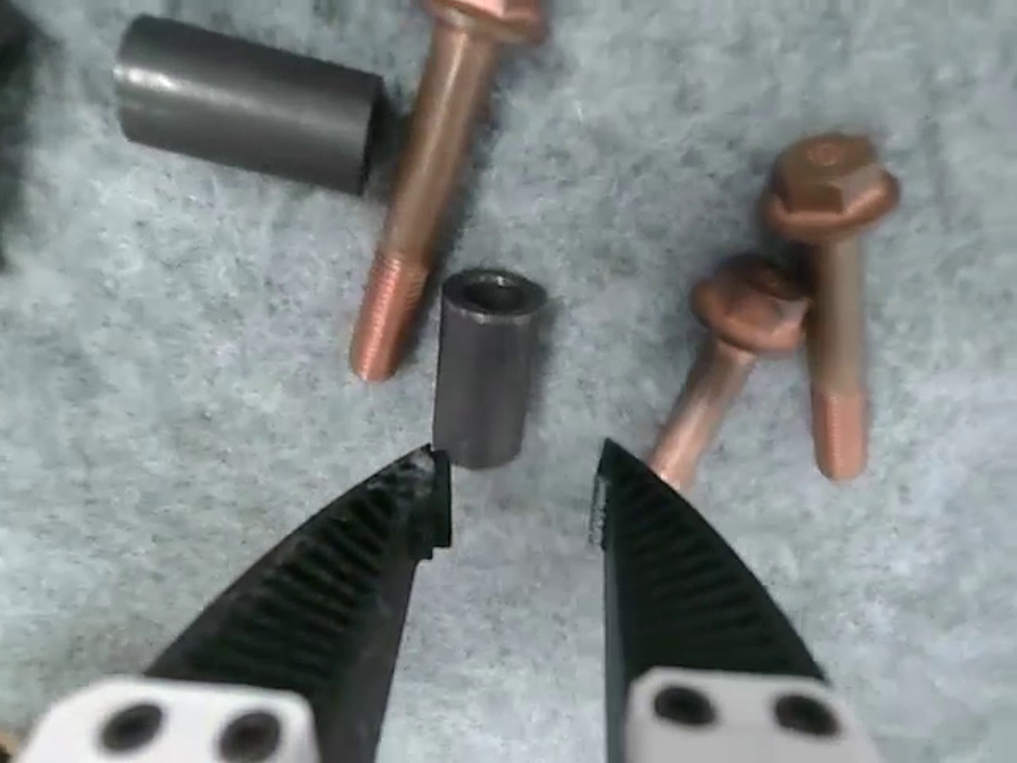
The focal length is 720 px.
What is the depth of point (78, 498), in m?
0.164
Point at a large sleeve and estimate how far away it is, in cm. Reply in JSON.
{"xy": [247, 104], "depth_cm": 10.1}
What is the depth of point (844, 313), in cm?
13.0
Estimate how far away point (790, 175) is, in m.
0.111
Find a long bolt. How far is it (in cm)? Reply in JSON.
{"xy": [433, 177], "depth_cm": 11.0}
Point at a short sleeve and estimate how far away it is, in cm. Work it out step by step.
Pixel: (490, 371)
Edges: (476, 470), (496, 267)
Span in the image = sqrt((496 - 476)**2 + (470 - 267)**2) = 204 px
Physical span ~ 4.0 cm
Depth = focal length * physical span / span in the image = 720 * 4.0 / 204 = 14.1 cm
